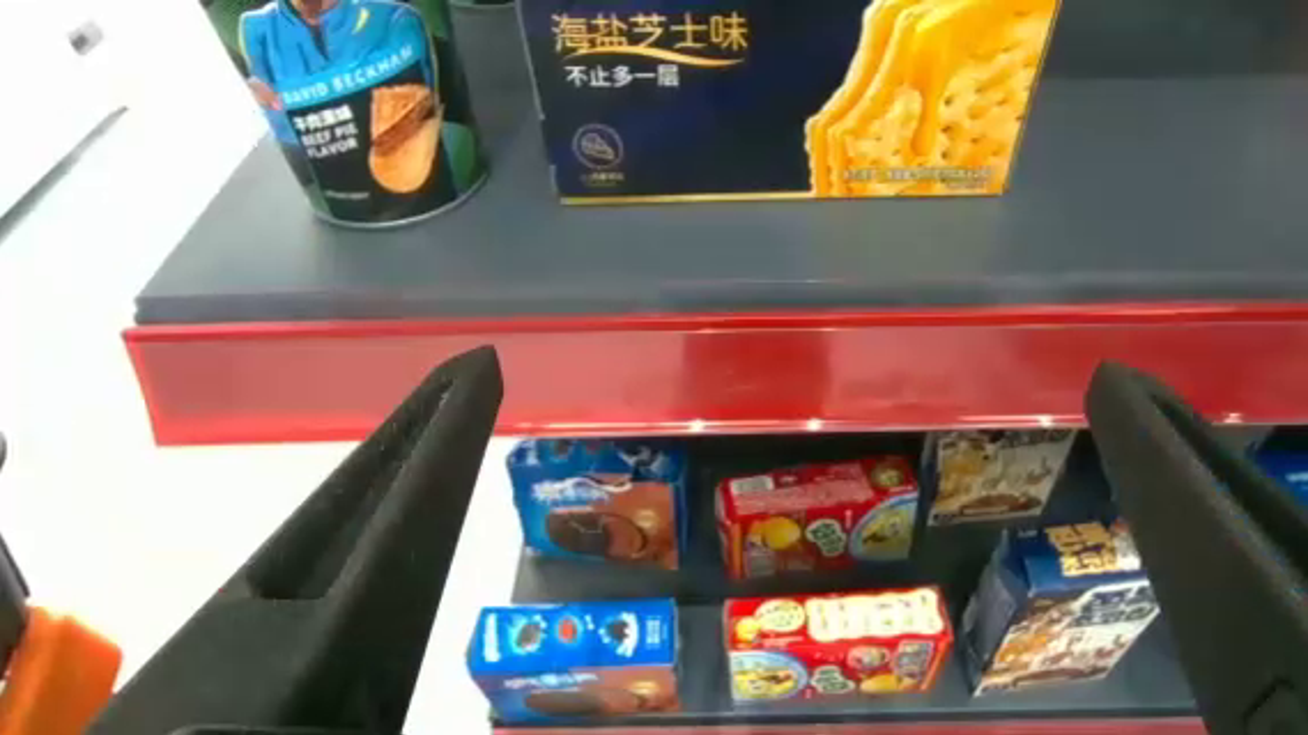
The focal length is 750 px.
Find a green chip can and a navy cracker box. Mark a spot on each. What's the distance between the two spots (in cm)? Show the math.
Green chip can: at (366, 104), depth ~ 24.8 cm
Navy cracker box: at (789, 93), depth ~ 25.8 cm
Gap across the image ~ 14.2 cm
Depth gap = 25.8 - 24.8 = 1.0 cm
Straight-line distance = sqrt(gap across the image**2 + depth gap**2) = sqrt(14.2**2 + 1.0**2) = 14.2 cm
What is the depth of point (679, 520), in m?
0.612
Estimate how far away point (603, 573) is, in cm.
65.1
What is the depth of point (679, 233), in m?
0.276
